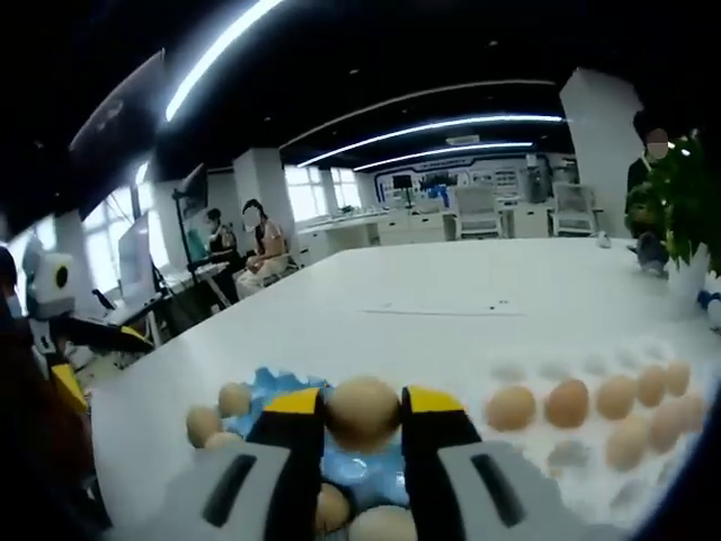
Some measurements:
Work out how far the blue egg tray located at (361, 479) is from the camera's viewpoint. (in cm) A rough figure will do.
12 centimeters
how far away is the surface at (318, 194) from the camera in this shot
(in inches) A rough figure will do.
227 inches
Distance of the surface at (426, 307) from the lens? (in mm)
418 millimeters
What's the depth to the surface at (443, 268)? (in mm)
604 millimeters
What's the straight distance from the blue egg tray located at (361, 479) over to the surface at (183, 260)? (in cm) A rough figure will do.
458 centimeters
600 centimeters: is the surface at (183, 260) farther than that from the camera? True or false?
false
